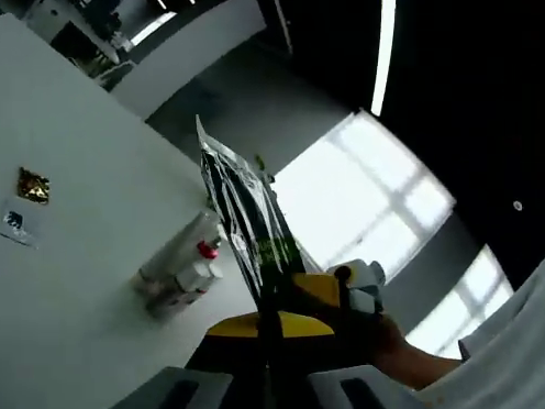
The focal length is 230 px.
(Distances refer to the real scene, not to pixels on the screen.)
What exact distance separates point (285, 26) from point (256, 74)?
0.906 meters

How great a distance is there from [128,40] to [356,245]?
16.235ft

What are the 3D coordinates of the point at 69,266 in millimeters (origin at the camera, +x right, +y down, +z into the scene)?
(-265, 81, 210)

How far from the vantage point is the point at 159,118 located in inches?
128.09

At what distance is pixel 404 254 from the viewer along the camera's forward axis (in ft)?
7.432

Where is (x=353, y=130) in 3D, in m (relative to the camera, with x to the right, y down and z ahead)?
(1.042, -0.951, 2.769)

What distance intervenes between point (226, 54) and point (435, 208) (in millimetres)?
3996

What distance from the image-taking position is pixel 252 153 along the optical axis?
289.4 cm

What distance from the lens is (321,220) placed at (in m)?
2.574

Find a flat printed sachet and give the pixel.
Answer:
(246, 223)

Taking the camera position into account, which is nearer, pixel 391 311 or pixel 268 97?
pixel 391 311

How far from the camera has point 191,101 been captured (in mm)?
3232

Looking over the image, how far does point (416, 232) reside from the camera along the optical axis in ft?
7.532

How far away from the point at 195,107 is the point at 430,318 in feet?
13.861

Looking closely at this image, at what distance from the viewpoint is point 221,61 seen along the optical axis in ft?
11.104

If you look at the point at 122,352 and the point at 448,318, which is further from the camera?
the point at 448,318

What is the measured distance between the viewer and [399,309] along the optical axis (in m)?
2.063

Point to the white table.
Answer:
(7,317)

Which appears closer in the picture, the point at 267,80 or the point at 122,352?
the point at 122,352
